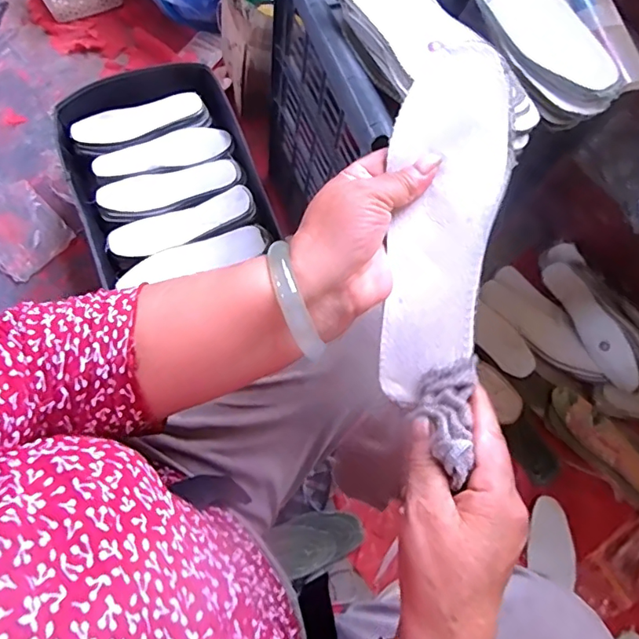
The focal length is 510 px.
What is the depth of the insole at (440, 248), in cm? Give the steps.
Edge pixels: (426, 61), (414, 401)
True size ≈ 21.2 cm
Size in the image = sqrt((426 - 414)^2 + (401 - 61)^2) = 340 px
Distance from the camera = focal length * true size / size in the image = 510 * 21.2 / 340 = 31.8 cm
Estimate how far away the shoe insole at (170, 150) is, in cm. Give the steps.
Edge pixels: (92, 171), (230, 137)
True size ≈ 24.0 cm
Size in the image = sqrt((230 - 92)^2 + (171 - 137)^2) = 142 px
Distance from the camera = focal length * true size / size in the image = 510 * 24.0 / 142 = 86.2 cm
